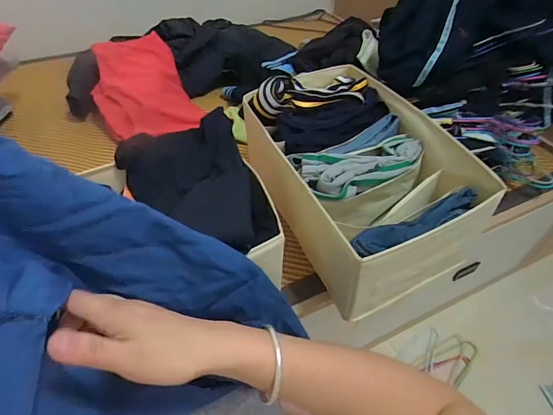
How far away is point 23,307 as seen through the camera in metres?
0.215

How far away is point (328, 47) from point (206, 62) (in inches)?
13.34

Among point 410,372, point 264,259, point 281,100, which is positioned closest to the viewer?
point 410,372

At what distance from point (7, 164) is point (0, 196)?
0.071 feet

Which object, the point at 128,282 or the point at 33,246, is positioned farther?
the point at 128,282

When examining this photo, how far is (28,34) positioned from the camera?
51.24 inches

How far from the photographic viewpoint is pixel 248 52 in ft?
3.403

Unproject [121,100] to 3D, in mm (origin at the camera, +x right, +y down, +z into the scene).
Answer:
(-368, -254, 863)

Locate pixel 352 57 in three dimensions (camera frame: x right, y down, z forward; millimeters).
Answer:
(189, -372, 902)

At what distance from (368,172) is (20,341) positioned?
0.480 m

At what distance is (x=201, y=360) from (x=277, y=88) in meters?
0.515

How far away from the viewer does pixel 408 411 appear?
314 millimetres

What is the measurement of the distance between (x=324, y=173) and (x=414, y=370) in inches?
12.22

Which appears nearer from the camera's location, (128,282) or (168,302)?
(128,282)

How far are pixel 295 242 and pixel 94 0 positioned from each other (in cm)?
132.1

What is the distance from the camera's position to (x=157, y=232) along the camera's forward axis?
1.144 feet

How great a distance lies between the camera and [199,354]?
0.276m

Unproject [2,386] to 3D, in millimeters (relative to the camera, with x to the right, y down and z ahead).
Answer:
(-156, 102, 208)

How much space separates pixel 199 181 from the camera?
505 mm

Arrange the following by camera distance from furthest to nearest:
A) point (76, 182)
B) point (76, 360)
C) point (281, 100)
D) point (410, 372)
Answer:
point (281, 100) > point (410, 372) > point (76, 182) > point (76, 360)

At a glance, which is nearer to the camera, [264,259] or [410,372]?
[410,372]

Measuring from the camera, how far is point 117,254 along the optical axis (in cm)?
32.8

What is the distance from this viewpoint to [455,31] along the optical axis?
702 mm
